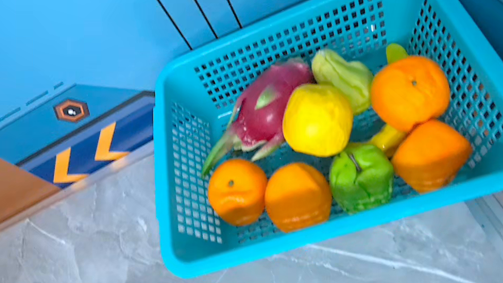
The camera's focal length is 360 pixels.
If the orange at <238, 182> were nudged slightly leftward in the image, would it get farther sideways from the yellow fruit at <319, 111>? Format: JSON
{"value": "yes"}

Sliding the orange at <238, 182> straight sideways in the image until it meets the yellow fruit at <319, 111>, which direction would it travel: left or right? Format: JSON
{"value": "right"}

